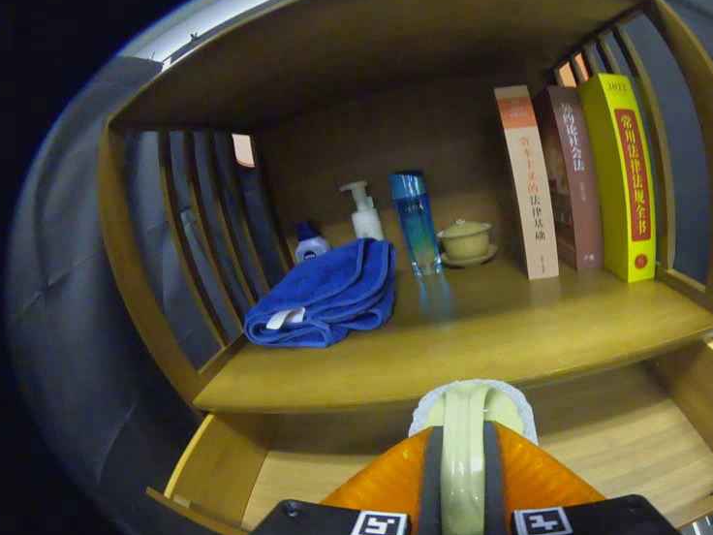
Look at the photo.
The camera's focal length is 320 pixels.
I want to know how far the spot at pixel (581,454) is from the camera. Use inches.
7.4in
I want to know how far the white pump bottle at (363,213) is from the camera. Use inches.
21.2in
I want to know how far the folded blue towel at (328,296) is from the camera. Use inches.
14.5in
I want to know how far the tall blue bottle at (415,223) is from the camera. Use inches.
19.7in
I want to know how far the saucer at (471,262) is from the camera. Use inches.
18.4in
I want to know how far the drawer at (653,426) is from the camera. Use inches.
6.6in
